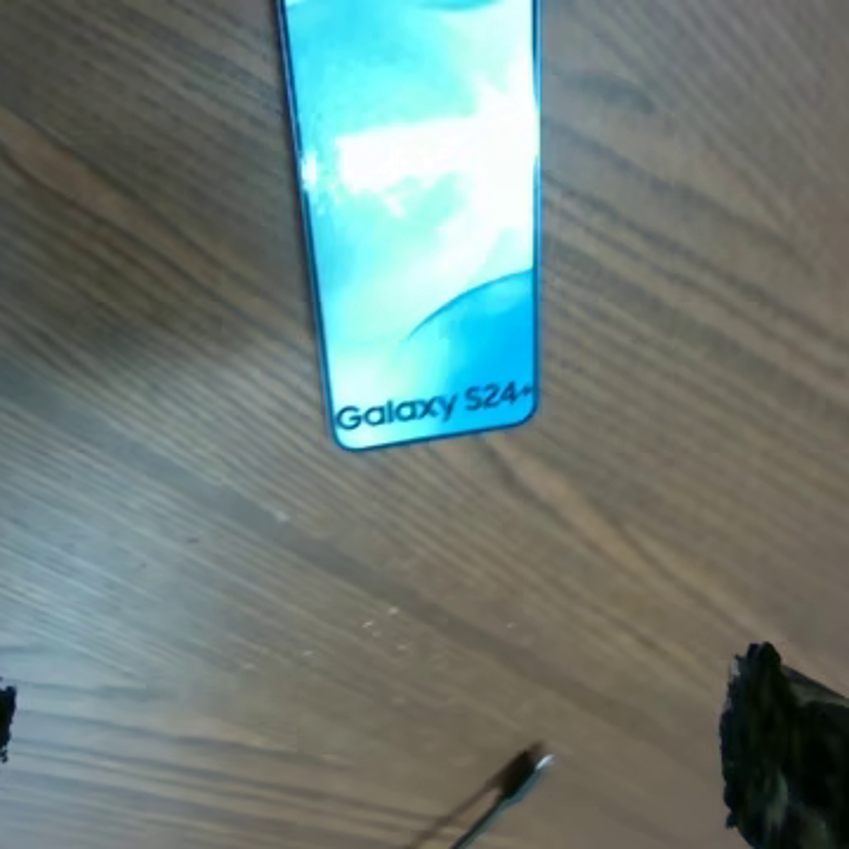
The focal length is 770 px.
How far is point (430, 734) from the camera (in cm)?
34.3
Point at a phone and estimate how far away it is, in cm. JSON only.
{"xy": [411, 69], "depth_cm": 22.1}
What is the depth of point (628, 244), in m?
0.265
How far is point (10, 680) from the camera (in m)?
0.290
